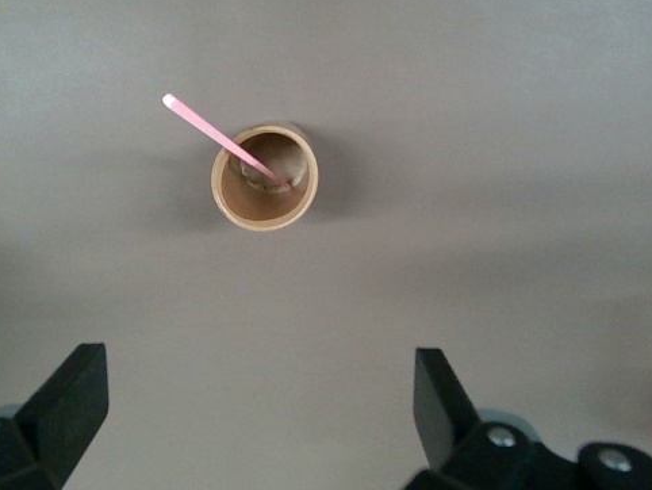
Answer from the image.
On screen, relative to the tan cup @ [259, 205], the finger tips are lower.
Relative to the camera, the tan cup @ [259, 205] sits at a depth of 0.464 m.
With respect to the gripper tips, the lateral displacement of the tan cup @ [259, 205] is 0.022 m left.
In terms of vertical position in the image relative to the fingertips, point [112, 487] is further down.
